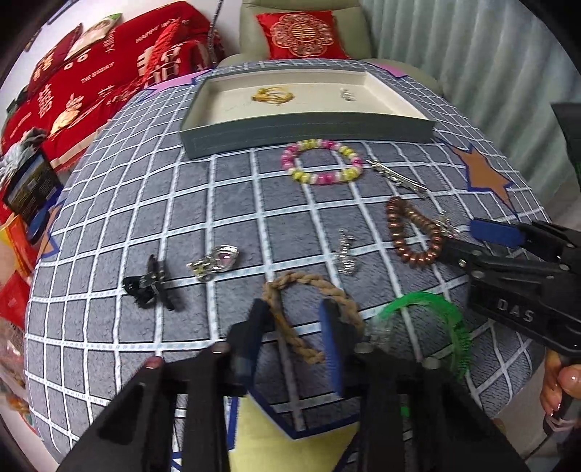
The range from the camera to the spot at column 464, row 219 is 6.6 in.
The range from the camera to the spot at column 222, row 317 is 5.0 in.
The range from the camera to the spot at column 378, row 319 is 4.7 in.
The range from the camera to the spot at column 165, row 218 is 6.5 in.
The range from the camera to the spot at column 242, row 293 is 5.3 in.
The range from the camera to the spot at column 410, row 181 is 7.4 in.
